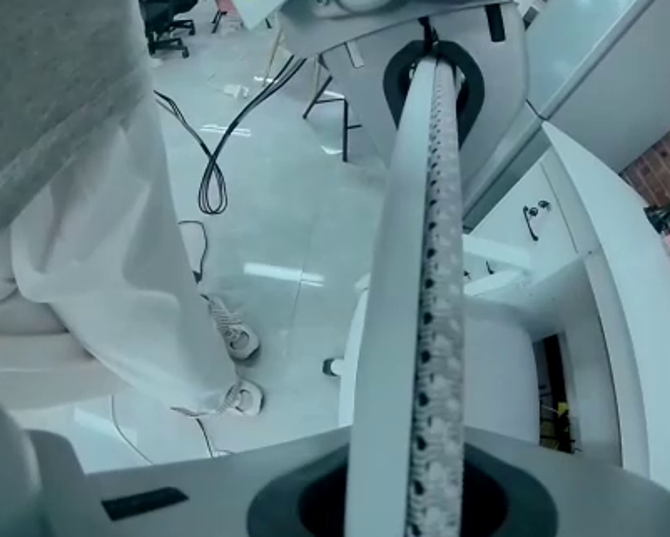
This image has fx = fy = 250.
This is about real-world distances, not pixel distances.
est. distance pixel 211,238 to pixel 343,74	1045 mm.
more remote of pixel 630,219 and pixel 218,223	Pixel 218,223.
Distance (pixel 630,219, pixel 368,206)	1004 mm.
pixel 241,417 camera range	739 mm.
camera proximity pixel 343,74 vs pixel 370,236	Pixel 343,74.
pixel 368,206 distance from viewpoint	1173 mm.
distance from camera to pixel 211,238	1032 mm.
